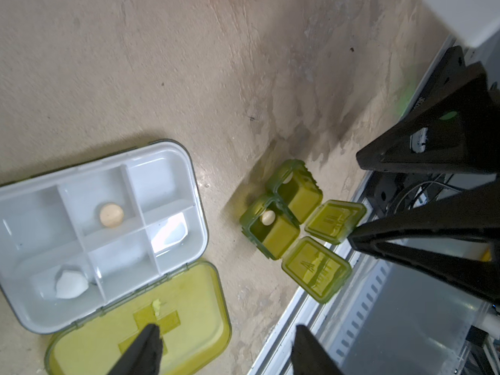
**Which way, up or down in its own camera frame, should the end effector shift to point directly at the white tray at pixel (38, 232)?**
up

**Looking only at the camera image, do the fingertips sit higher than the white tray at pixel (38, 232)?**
no

